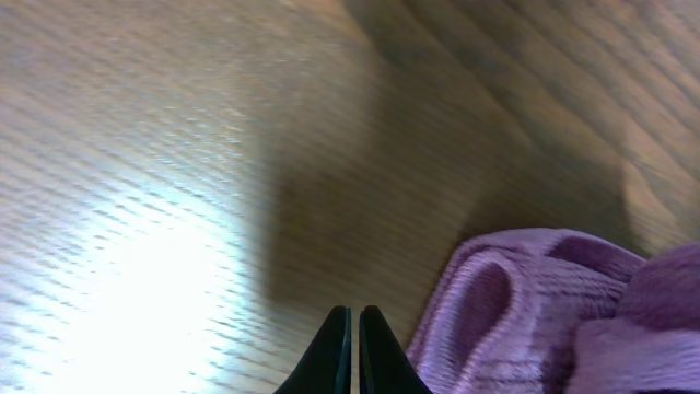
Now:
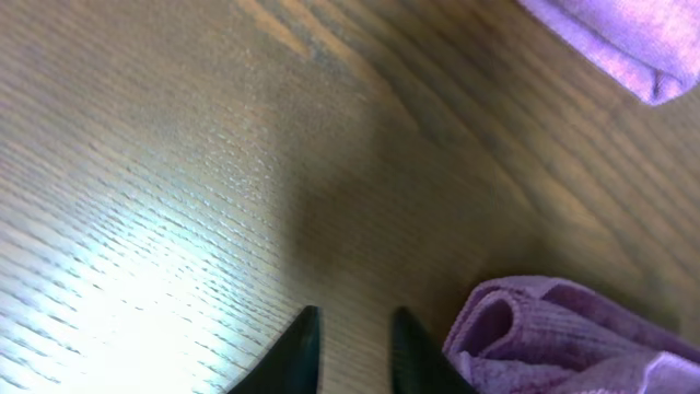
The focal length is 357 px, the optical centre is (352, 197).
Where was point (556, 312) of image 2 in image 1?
[563, 268]
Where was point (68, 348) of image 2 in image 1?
out of view
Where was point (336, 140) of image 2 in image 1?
[259, 67]
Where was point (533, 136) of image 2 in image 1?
[529, 46]
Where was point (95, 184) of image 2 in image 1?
out of view
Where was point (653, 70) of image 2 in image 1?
out of view
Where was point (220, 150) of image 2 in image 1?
[101, 90]
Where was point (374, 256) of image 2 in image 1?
[325, 216]
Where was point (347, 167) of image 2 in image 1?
[278, 103]
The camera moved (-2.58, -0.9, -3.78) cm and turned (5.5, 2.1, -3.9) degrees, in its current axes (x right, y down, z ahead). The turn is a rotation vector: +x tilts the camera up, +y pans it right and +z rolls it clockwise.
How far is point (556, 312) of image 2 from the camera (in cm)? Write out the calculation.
Same point in image 1: (563, 268)
Lens distortion: small
Without the rotation = (563, 268) rotated by (-5.5, -2.1, 3.9) degrees = (544, 317)
Parallax in x = 544 − 556 = -12 px
Pixels from centre = 544 − 352 = 192 px
Depth = (focal length × move right − pixels from centre × move ahead) / parallax = (357 × (-2.58) − 192 × (-3.78)) / (-12) = (-921.06 − (-725.76)) / (-12) = -195.3 / (-12) = 16.3 cm
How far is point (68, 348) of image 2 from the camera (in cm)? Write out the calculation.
Same point in image 1: out of view, so can't triangulate
Depth by eye ≈ 14.0 cm
